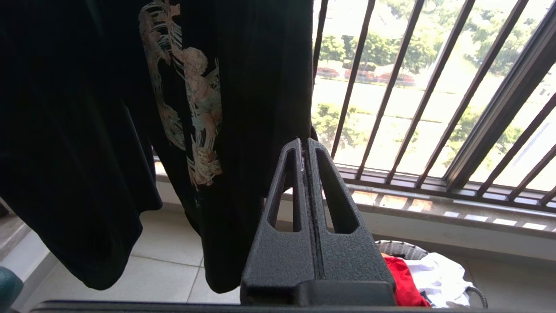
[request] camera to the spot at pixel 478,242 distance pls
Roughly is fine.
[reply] ~48 inches
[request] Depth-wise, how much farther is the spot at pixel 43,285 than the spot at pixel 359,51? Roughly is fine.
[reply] ~9 inches
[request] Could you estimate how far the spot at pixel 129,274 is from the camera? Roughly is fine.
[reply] ~45 inches
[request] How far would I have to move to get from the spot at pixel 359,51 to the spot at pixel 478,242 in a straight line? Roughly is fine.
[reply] ~39 inches
